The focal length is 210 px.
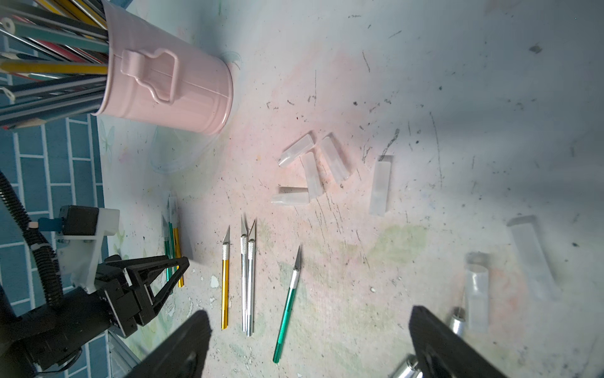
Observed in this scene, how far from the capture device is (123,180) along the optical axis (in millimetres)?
482

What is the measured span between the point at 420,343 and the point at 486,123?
133mm

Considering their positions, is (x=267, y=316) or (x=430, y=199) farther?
(x=267, y=316)

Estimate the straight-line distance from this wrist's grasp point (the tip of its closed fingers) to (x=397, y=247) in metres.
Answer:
0.11

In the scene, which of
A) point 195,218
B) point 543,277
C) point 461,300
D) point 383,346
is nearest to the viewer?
point 543,277

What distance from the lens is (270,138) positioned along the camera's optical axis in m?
0.24

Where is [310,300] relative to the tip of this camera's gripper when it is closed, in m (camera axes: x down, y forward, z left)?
(0.050, 0.127, -0.006)

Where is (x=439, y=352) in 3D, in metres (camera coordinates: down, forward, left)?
(0.050, 0.073, -0.047)

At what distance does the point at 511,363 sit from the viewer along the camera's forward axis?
138mm

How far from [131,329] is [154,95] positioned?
9.33 inches

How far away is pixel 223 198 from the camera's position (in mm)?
289

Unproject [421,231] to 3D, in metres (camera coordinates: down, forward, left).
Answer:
(0.025, 0.162, -0.089)

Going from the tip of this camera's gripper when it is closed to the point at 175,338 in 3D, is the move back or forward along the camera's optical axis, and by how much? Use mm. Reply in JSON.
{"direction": "back", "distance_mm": 21}

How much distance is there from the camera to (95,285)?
22.5 cm

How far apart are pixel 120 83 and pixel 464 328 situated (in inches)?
12.71

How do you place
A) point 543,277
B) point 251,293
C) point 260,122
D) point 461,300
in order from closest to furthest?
point 543,277
point 461,300
point 260,122
point 251,293

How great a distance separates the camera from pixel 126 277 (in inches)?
9.63

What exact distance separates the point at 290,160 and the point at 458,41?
0.500 feet

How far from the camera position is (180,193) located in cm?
34.9

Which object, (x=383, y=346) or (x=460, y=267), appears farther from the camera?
(x=383, y=346)

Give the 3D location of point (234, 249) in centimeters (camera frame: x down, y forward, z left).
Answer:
(6.7, 28.4, 9.4)

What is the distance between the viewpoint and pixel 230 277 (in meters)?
0.29

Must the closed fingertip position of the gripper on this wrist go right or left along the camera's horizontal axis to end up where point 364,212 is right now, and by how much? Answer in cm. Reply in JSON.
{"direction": "right", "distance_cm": 5.2}

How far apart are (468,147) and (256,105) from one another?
0.677 feet

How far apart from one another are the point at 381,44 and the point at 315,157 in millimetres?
100

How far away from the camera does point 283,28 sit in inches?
8.59

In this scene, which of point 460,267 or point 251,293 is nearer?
point 460,267
